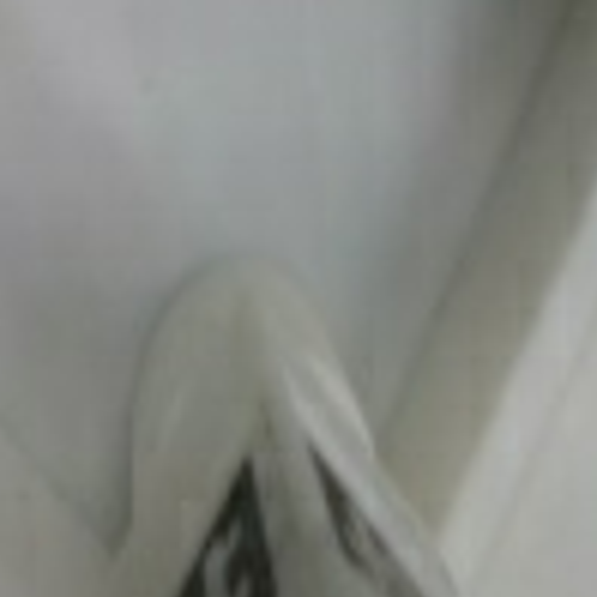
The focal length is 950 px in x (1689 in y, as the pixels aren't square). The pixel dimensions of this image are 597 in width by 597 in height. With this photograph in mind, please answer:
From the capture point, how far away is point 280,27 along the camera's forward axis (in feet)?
0.460

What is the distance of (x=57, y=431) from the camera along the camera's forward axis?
14.4 centimetres

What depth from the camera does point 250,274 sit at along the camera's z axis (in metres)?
0.142

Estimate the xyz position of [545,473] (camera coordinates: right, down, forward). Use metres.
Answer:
(0.032, 0.013, 0.127)

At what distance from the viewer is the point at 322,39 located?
0.142 metres

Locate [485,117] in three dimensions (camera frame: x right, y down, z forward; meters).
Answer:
(0.028, -0.015, 0.147)

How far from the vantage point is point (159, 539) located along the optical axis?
108mm

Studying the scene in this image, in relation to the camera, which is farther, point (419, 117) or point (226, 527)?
point (419, 117)

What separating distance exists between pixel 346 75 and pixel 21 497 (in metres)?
0.060

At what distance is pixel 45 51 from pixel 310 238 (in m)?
0.042

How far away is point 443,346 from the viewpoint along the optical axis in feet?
0.467

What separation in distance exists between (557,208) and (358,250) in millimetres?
32

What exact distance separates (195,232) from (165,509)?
3.8cm

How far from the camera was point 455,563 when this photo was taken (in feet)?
0.417

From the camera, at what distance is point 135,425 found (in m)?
0.141

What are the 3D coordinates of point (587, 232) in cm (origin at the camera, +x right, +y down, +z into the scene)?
(3.7, -0.5, 12.4)

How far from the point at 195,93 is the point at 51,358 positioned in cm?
3.1

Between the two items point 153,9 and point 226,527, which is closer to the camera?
point 226,527

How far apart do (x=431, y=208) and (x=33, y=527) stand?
66 mm

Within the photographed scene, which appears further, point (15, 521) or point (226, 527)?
point (15, 521)

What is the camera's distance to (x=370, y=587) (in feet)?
0.251
